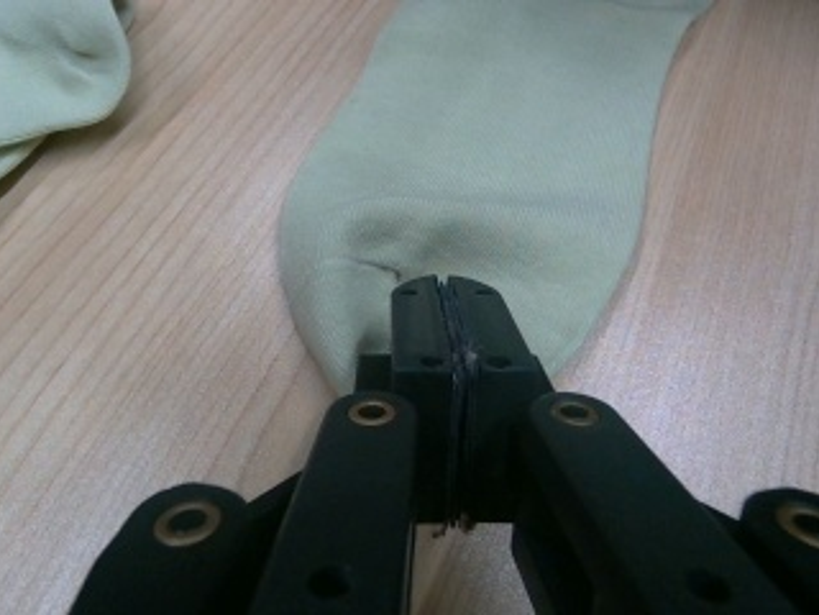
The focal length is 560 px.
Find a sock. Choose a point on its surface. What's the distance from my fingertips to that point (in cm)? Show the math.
Where the fingertips would meet: at (436, 344), depth ~ 11.4 cm
Sock: at (474, 172), depth ~ 12.4 cm
Forward = object depth - fingertip depth = 12.4 - 11.4 = 1.0 cm
Right of the fingertips ~ 0.9 cm
Down from the fingertips ~ -3.8 cm
Straight-line distance = sqrt(forward**2 + right**2 + down**2) = sqrt(1.0**2 + 0.9**2 + (-3.8)**2) = 4.0 cm
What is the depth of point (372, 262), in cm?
10.5
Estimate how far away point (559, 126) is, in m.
0.135
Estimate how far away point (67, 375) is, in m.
0.112
